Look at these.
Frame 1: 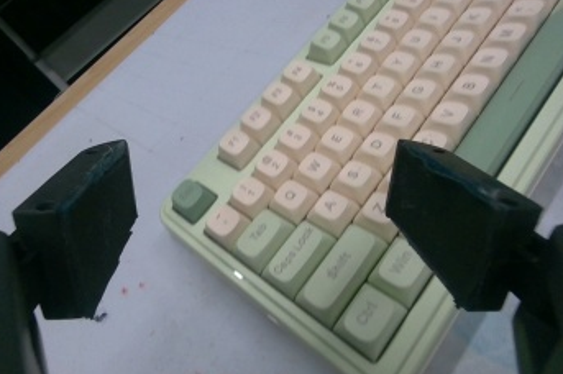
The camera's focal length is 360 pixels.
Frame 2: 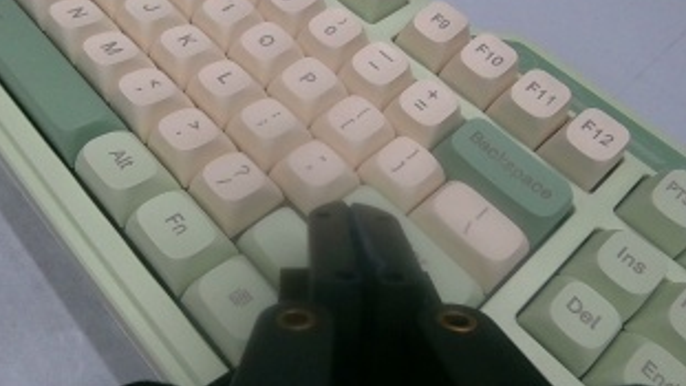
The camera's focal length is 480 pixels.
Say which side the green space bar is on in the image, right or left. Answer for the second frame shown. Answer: left
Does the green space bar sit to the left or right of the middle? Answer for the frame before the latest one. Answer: right
